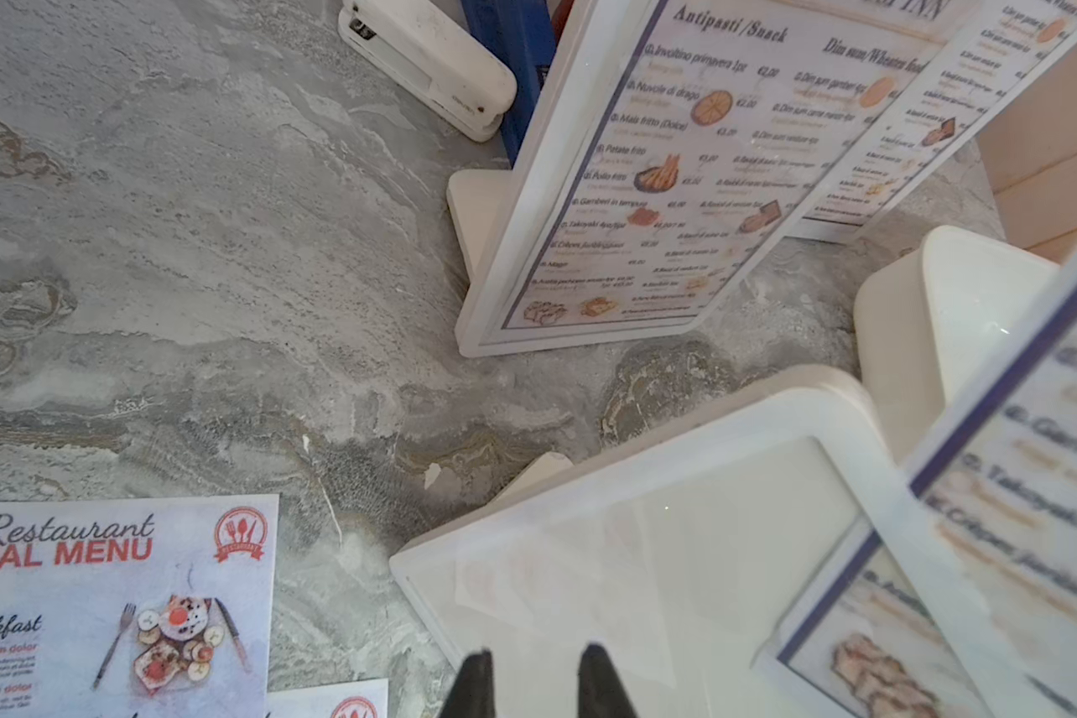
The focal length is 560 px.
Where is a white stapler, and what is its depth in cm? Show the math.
Location: (396, 28)
Opposite edges: (397, 81), (449, 18)
Apparent size = √((449 − 397)² + (81 − 18)²) = 82 px
Physical size ≈ 4.4 cm
Distance = focal length × physical size ÷ apparent size = 560 × 4.4 ÷ 82 = 30.0 cm
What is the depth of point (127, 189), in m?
0.261
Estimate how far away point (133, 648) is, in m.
0.220
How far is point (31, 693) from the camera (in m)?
0.205
